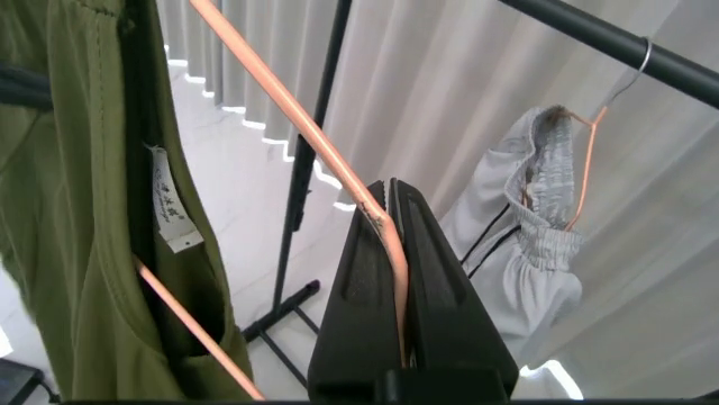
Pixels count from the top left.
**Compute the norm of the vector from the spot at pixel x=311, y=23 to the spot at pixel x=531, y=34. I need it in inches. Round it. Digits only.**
33

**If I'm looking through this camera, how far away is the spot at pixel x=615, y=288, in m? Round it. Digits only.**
1.06

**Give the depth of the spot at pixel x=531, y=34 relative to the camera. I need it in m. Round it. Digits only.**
0.92

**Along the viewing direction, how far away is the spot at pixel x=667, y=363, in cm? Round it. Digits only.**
106

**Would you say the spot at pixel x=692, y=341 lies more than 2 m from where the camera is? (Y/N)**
N

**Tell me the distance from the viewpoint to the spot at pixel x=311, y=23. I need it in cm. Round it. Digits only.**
140

